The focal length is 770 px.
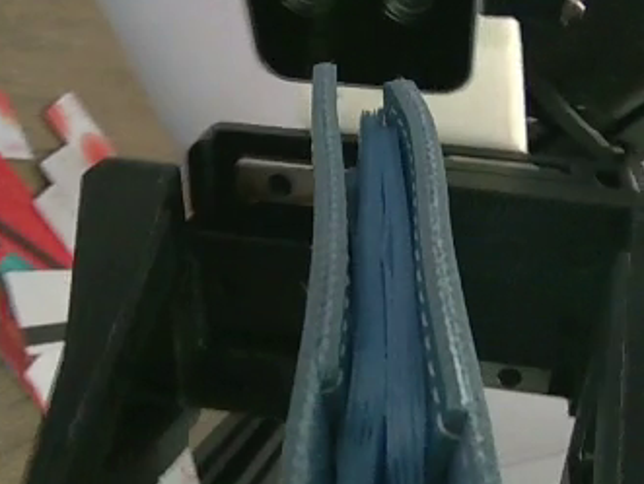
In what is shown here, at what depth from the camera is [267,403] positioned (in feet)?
0.615

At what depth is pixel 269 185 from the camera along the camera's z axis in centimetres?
17.4

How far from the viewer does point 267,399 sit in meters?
0.187

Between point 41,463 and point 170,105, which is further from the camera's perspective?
point 170,105

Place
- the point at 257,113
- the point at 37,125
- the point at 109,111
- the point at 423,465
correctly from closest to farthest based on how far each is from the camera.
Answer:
the point at 423,465, the point at 37,125, the point at 109,111, the point at 257,113

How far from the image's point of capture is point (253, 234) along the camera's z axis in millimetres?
179

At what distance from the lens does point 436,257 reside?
6.9cm

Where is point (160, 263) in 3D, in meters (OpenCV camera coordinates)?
(-0.031, 0.004, 0.153)

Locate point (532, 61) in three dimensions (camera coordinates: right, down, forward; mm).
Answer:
(59, -51, 210)

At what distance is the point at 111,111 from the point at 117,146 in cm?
3.8

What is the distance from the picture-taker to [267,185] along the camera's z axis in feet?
0.573

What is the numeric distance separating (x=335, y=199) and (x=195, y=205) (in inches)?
4.18

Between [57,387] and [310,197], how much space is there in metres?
0.068

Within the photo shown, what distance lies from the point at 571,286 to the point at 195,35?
699 mm

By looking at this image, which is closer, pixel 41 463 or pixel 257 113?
pixel 41 463

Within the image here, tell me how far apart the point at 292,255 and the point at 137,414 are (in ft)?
0.161

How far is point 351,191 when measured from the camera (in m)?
0.083

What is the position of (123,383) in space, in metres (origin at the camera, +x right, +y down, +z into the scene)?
(-0.036, 0.026, 0.141)

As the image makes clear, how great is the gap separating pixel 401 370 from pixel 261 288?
0.120 meters

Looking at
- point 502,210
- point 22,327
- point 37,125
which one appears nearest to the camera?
point 502,210

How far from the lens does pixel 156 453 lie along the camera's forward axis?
0.164 meters

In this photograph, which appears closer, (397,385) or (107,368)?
(397,385)

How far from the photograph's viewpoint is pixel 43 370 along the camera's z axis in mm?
486
